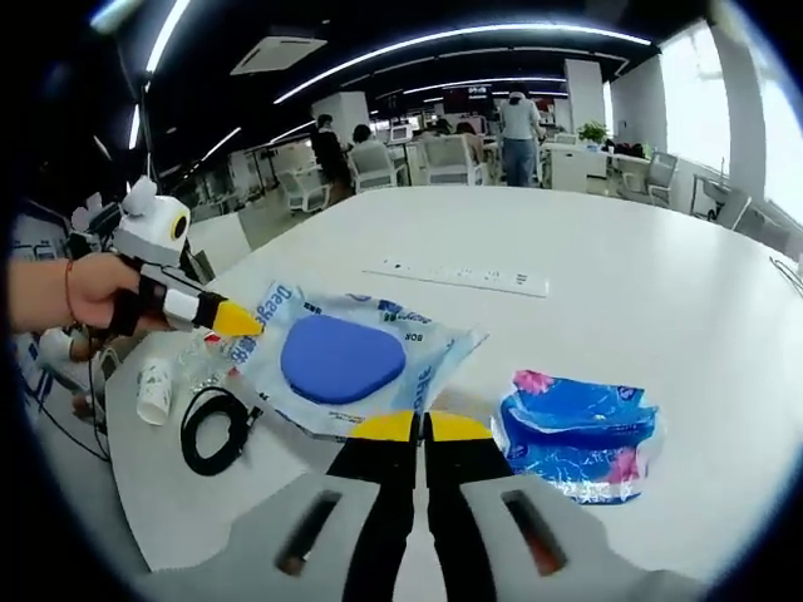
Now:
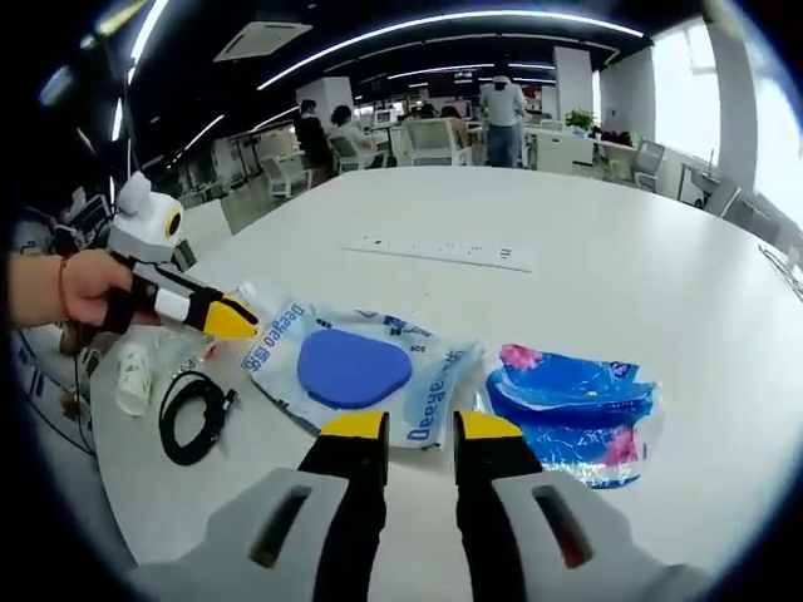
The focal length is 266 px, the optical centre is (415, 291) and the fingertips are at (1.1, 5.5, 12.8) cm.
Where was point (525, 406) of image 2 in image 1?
[535, 429]
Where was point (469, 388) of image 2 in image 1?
[486, 413]
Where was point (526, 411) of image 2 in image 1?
[536, 434]
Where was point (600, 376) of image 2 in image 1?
[607, 400]
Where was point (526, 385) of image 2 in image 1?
[537, 409]
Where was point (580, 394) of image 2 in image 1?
[588, 417]
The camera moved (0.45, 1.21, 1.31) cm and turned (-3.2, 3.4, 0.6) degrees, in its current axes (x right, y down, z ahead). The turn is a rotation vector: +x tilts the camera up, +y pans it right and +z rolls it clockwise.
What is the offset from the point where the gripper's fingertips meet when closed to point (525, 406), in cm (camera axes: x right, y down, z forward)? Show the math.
Same point in image 1: (535, 429)
Lens distortion: too large to triangulate
Depth by eye: about 14.9 cm
Right of the camera: about 7.1 cm
Down from the camera: about 7.4 cm
From the fingertips = (right, down, depth) - fingertips = (7.1, 7.4, 14.9) - (1.1, 5.5, 12.8) = (6.0, 1.9, 2.1) cm
If I closed now, would that point be between the fingertips? no
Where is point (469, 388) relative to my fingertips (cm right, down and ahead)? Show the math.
Same point in image 1: (486, 413)
Lens distortion: small
Corrected for the turn = (486, 413) rotated by (3.2, -3.4, -0.6) degrees = (469, 393)
Shift in y = 393 - 388 = 5 px, too small to triangulate
Depth by eye: about 16.8 cm
Right of the camera: about 3.7 cm
Down from the camera: about 6.5 cm
From the fingertips = (right, down, depth) - fingertips = (3.7, 6.5, 16.8) - (1.1, 5.5, 12.8) = (2.6, 1.0, 4.0) cm
If I closed now, would that point be between the fingertips? no
